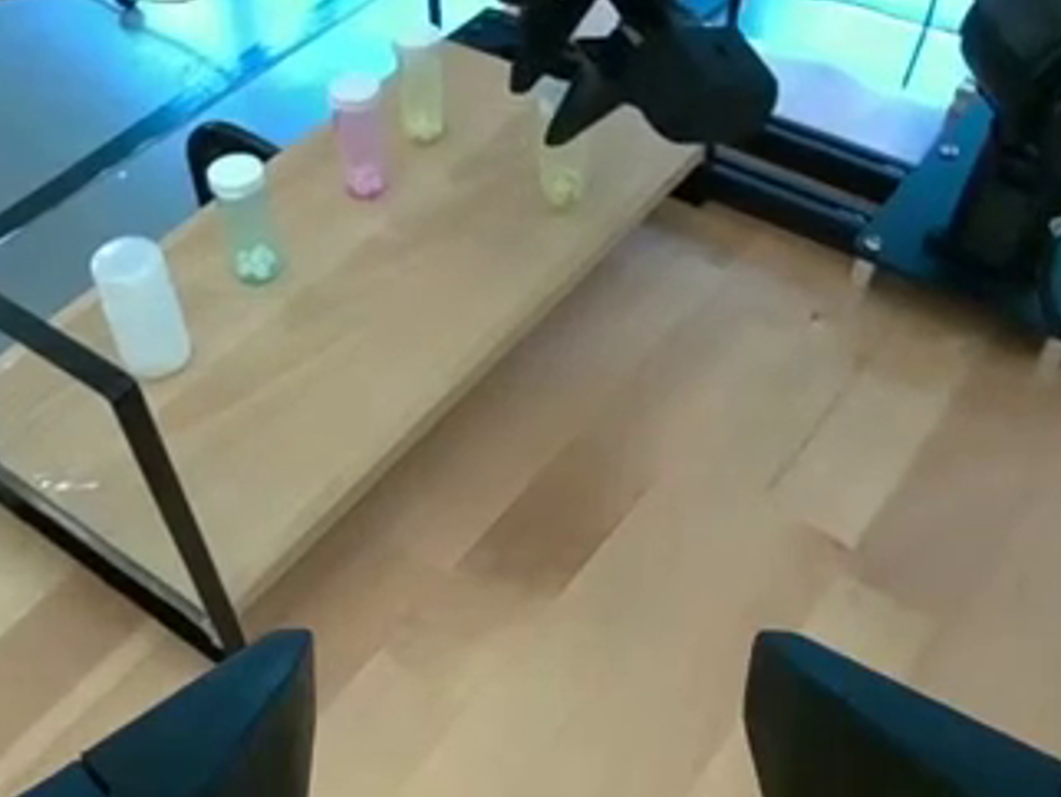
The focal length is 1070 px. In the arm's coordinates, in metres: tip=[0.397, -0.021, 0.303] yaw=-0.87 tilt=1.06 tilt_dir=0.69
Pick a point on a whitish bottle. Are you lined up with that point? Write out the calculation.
Whitish bottle: at (136, 301)
Where the gripper would land, going straight down: below the picture
Offset right in the picture ≈ -0.140 m
Offset up in the picture ≈ 0.325 m
Picture right, in the arm's axes = (cos(yaw), sin(yaw)) = (cos(-0.87), sin(-0.87)) = (0.645, -0.764)
Picture up, in the arm's axes = (-sin(yaw), cos(yaw)) = (0.764, 0.645)
Move = offset right · picture right + offset up · picture up = -0.140 · (0.645, -0.764) + 0.325 · (0.764, 0.645) = (0.158, 0.317) m
Target = tip + move = (0.397, -0.021) + (0.158, 0.317) = (0.555, 0.296) m
Length of the move = √(0.158² + 0.317²) = 0.354 m
Lined up (within 0.02 m)? 0.354 ≥ 0.02, so no
